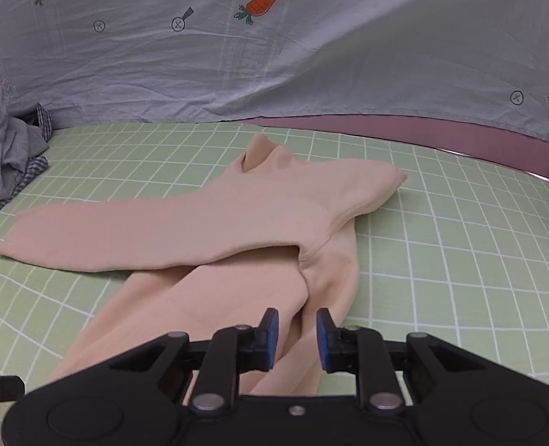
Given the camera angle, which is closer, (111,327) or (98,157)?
(111,327)

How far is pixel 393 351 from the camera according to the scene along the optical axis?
0.265 ft

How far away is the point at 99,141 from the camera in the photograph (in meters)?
0.456

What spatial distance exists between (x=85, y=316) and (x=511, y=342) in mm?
362

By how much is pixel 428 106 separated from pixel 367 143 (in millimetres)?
120

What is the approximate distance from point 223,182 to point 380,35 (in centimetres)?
29.6

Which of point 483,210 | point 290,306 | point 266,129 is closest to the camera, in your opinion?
point 290,306

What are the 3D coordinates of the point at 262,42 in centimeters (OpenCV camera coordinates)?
(-2.2, -26.1, 38.4)

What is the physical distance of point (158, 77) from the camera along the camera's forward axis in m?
0.460

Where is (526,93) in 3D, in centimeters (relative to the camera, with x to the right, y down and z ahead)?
(40.3, -22.2, 33.2)

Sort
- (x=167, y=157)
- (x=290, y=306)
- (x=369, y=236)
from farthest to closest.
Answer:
(x=167, y=157) → (x=369, y=236) → (x=290, y=306)

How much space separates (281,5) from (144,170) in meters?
0.292

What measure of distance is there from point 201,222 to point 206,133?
22.5cm

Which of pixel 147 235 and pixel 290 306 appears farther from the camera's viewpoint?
pixel 147 235

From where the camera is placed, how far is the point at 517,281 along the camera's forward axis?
0.746 feet

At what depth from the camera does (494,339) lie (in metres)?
0.187

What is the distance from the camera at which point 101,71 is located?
473mm

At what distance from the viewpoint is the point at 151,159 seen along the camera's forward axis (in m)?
0.393

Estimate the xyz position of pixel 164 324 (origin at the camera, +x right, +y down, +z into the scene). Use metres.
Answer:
(-0.073, 0.065, 0.183)

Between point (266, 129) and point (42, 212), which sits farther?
point (266, 129)

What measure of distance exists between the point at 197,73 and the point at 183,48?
0.163ft

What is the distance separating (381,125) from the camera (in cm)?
42.5

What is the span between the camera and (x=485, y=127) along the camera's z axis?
15.20 inches
